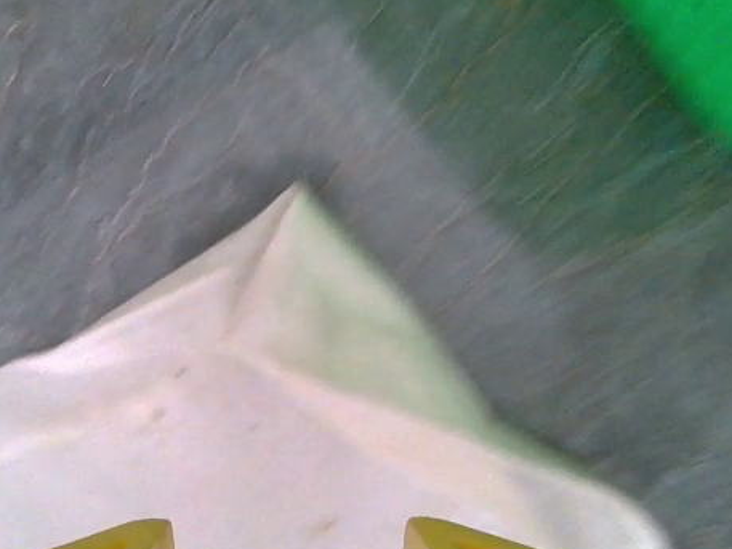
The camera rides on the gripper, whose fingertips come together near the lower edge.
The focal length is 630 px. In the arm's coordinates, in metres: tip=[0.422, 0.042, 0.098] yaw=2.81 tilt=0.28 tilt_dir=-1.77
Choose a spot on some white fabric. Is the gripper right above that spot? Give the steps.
White fabric: at (268, 404)
Going straight down, the gripper lands at: (299, 389)
Error right in the image ≈ -0.009 m
Error up in the image ≈ -0.004 m
Image right, in the arm's axes = (cos(yaw), sin(yaw)) = (cos(2.81), sin(2.81)) = (-0.946, 0.326)
Image up, in the arm's axes = (-sin(yaw), cos(yaw)) = (-0.326, -0.946)
Move = error right * image right + error up * image up = -0.009 * (-0.946, 0.326) + (-0.004) * (-0.326, -0.946) = (0.010, 0.001) m
Goal = tip + move = (0.422, 0.042) + (0.010, 0.001) = (0.432, 0.043) m
Distance to move = sqrt(0.010^2 + 0.001^2) = 0.010 m
Lined up (within 0.02 m)? 0.010 < 0.02, so yes
